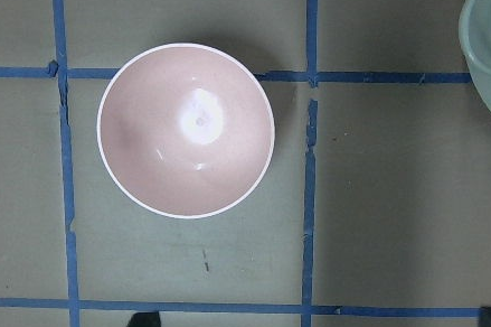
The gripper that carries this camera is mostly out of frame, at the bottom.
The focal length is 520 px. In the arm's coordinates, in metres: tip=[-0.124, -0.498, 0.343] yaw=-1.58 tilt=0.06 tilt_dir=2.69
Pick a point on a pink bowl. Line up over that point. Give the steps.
Pink bowl: at (187, 129)
Going straight down, the gripper lands at: (297, 140)
Error right in the image ≈ -0.105 m
Error up in the image ≈ 0.013 m
Image right, in the arm's axes = (cos(yaw), sin(yaw)) = (cos(-1.58), sin(-1.58)) = (-0.009, -1.000)
Image up, in the arm's axes = (-sin(yaw), cos(yaw)) = (1.000, -0.009)
Move = error right × image right + error up × image up = -0.105 × (-0.009, -1.000) + 0.013 × (1.000, -0.009) = (0.014, 0.105) m
Goal = tip + move = (-0.124, -0.498) + (0.014, 0.105) = (-0.110, -0.393) m
Distance to move = √(0.014² + 0.105²) = 0.106 m
Already lined up (within 0.02 m)? 0.106 ≥ 0.02, so no
